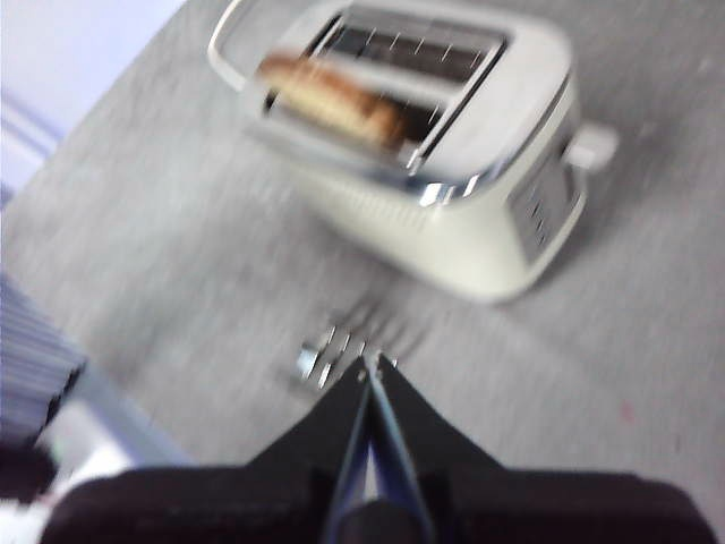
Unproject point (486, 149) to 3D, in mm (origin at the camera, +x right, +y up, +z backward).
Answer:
(68, 71, -301)

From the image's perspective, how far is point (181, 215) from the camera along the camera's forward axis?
26.00 inches

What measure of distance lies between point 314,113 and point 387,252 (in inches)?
6.20

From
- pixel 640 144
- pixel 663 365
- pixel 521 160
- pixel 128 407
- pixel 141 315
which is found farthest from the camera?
pixel 141 315

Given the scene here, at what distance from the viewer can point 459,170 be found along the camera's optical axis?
301 mm

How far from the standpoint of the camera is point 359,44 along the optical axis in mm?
388

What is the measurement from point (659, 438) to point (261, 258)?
1.355 ft

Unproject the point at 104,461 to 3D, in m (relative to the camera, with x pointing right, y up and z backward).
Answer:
(-0.280, -0.201, -0.539)

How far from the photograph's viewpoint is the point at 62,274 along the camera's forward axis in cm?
70.0

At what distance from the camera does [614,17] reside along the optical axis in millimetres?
534

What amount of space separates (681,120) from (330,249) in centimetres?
34.9

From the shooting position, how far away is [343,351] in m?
0.484

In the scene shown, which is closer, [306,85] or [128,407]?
[306,85]

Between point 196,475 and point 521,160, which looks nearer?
point 196,475

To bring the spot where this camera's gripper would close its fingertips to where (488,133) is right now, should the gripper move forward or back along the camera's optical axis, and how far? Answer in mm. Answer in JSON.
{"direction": "forward", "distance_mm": 181}

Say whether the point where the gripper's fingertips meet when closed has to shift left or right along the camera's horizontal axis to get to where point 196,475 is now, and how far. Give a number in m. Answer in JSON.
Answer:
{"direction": "left", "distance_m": 0.020}

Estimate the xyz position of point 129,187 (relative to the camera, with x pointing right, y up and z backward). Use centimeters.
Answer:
(-34.4, 11.8, -73.1)

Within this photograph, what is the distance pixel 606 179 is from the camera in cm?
45.8

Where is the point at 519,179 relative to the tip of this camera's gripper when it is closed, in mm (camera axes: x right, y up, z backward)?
(89, 85, -190)

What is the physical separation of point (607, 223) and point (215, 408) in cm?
40.6

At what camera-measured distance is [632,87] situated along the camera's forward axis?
489 mm

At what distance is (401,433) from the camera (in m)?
0.090

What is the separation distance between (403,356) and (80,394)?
1.297ft

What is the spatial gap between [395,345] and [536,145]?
22.7 centimetres

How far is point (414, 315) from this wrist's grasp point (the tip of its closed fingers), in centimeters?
35.2

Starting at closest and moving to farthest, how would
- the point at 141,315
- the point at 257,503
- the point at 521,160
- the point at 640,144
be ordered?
the point at 257,503 → the point at 521,160 → the point at 640,144 → the point at 141,315

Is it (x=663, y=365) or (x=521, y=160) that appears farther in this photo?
(x=663, y=365)
